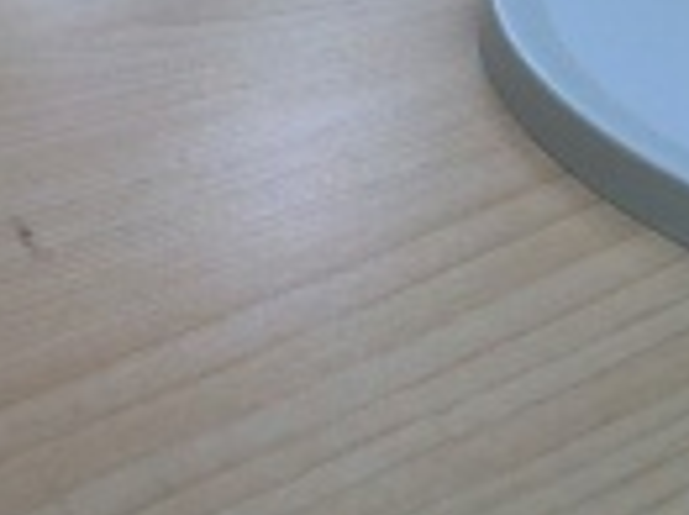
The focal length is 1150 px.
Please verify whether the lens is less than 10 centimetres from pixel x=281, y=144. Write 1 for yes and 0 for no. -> 0
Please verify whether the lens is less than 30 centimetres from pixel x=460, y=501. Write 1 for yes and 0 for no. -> 1
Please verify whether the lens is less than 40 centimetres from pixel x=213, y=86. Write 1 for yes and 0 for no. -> 1
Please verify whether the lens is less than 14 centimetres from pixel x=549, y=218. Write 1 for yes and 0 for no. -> 0
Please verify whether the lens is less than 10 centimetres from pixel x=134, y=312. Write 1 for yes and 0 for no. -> 0
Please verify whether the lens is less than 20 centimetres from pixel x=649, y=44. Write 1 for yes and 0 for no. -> 0
